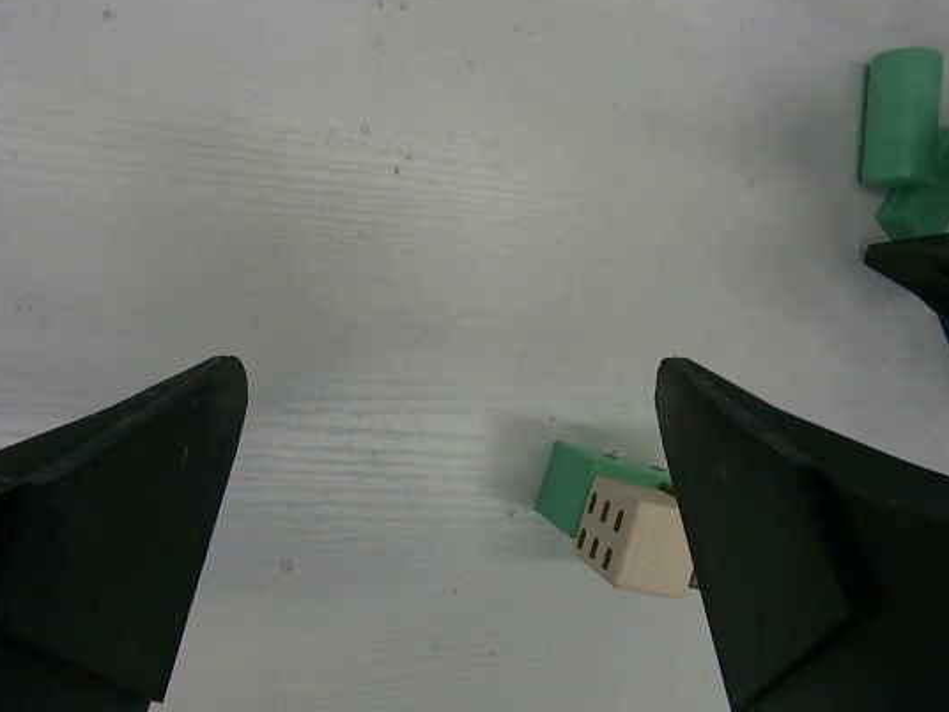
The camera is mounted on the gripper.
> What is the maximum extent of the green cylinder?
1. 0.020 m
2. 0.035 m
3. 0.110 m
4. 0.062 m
4.
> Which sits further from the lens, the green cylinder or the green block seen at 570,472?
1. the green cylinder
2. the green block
1.
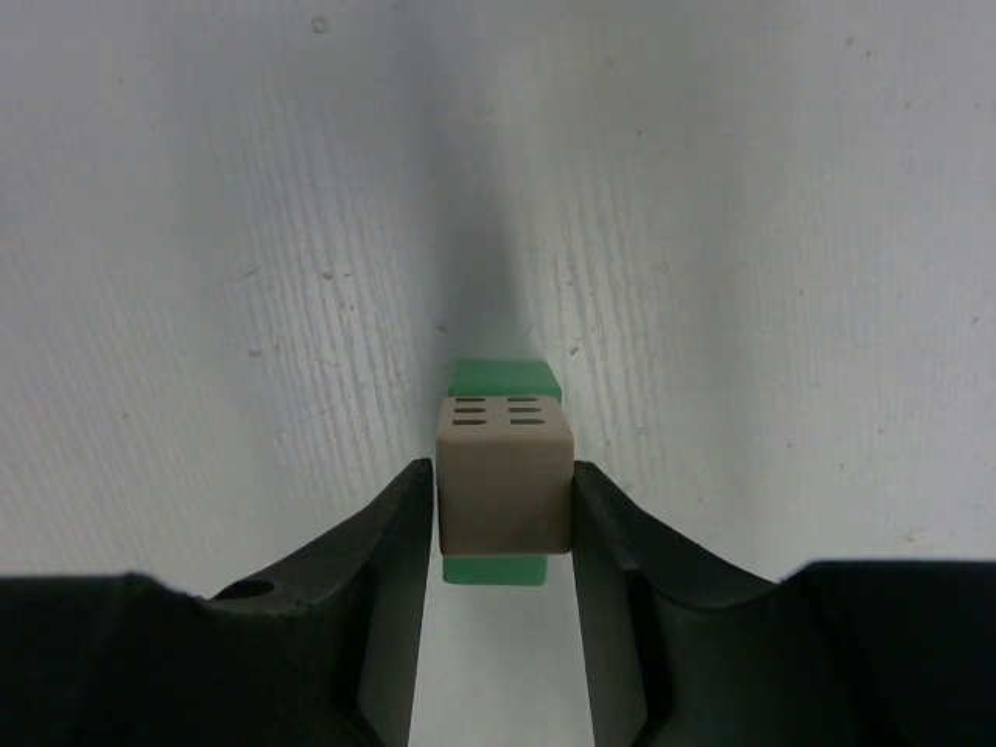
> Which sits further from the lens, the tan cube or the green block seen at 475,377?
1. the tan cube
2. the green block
2.
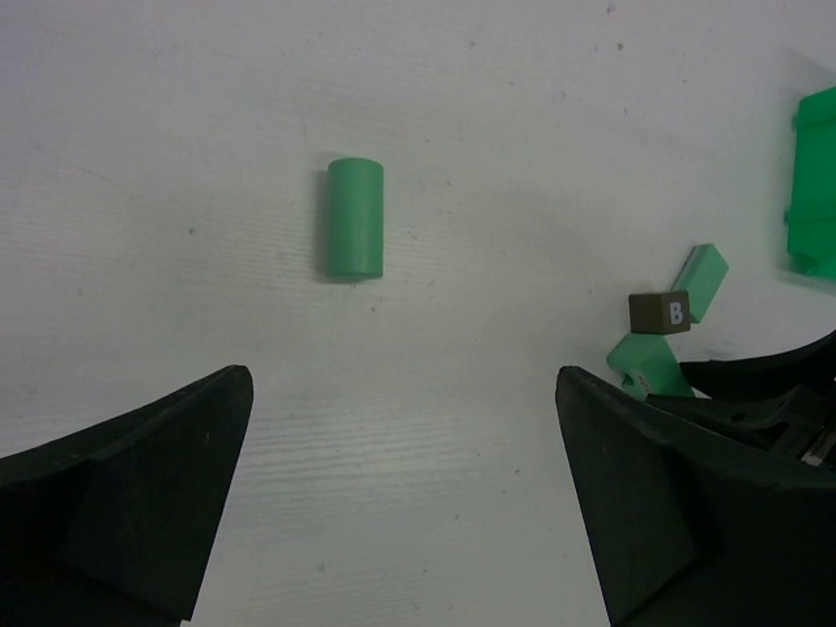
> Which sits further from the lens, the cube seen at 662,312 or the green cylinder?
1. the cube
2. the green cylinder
1.
